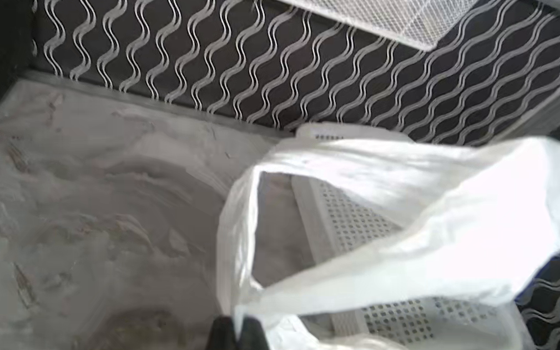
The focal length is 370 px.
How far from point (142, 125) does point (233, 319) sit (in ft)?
1.800

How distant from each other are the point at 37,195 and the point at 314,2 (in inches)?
16.19

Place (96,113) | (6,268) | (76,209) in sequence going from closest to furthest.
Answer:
(6,268) → (76,209) → (96,113)

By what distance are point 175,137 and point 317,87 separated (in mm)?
273

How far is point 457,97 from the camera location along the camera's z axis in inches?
29.82

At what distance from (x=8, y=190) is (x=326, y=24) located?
50.5 cm

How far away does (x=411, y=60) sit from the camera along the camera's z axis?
667 mm

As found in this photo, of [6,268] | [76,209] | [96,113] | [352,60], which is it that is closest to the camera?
[6,268]

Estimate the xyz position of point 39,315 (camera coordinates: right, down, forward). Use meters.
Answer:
(-0.267, 0.144, 0.403)

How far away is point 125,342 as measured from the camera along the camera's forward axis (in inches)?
16.99

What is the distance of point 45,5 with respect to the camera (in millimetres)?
476

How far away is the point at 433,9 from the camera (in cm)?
42.9

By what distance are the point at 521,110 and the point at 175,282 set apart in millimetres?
749

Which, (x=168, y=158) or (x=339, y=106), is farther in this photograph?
(x=339, y=106)

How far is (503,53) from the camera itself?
0.686 m

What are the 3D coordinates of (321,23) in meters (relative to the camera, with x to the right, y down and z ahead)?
(0.062, -0.228, 0.579)

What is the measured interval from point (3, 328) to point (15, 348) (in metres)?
0.024

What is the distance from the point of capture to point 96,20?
50.8 cm

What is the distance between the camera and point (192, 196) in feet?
1.858

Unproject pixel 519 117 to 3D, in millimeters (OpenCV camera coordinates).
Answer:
(495, -119, 831)

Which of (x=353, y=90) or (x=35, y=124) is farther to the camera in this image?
(x=353, y=90)

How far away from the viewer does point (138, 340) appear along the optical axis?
0.440 m

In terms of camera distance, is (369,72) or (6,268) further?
(369,72)
